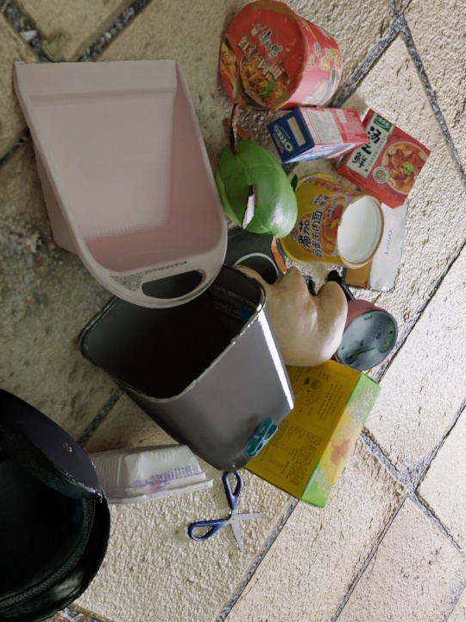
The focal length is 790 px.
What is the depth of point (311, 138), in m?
1.067
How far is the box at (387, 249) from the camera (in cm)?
129.5
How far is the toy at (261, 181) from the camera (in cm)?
102.5
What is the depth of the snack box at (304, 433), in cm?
121.9
